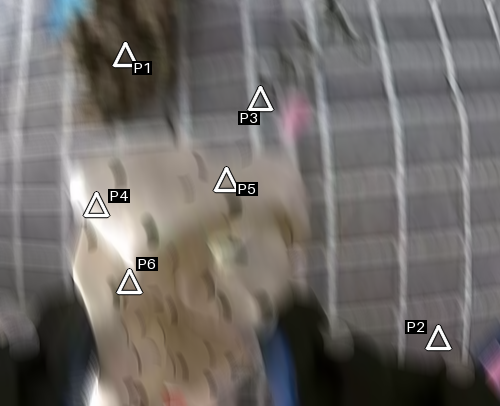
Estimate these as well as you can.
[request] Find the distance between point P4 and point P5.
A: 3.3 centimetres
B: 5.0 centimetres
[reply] A
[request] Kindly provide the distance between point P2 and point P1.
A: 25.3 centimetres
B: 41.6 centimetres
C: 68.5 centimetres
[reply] A
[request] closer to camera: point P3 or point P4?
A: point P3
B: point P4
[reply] B
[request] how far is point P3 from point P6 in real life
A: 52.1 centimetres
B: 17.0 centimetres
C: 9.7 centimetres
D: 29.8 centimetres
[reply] B
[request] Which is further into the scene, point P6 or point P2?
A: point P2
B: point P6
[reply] A
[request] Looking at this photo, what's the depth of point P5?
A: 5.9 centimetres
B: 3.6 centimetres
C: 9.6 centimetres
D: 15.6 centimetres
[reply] C
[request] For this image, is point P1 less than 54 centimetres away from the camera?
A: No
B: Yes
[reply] B
